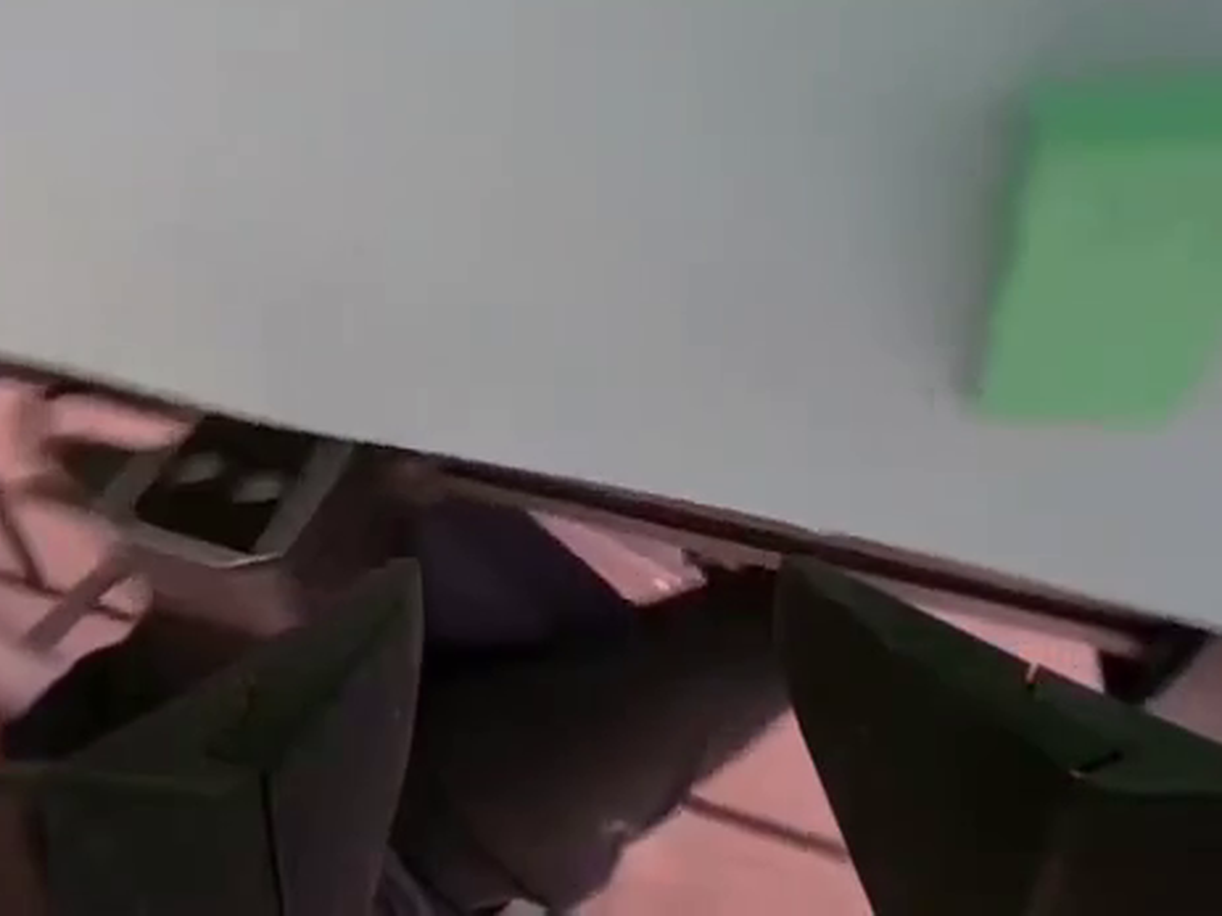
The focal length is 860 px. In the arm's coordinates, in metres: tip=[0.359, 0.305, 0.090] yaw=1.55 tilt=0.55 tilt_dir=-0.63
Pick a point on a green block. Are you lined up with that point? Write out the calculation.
Green block: at (1178, 154)
Going straight down, the gripper lands at: (712, 265)
Offset right in the picture ≈ 0.062 m
Offset up in the picture ≈ 0.032 m
Picture right, in the arm's axes = (cos(yaw), sin(yaw)) = (cos(1.55), sin(1.55)) = (0.021, 1.000)
Picture up, in the arm's axes = (-sin(yaw), cos(yaw)) = (-1.000, 0.021)
Move = offset right × picture right + offset up × picture up = 0.062 × (0.021, 1.000) + 0.032 × (-1.000, 0.021) = (-0.031, 0.063) m
Goal = tip + move = (0.359, 0.305) + (-0.031, 0.063) = (0.328, 0.368) m
Distance to move = √((-0.031)² + 0.063²) = 0.070 m
Lined up (within 0.02 m)? 0.070 ≥ 0.02, so no
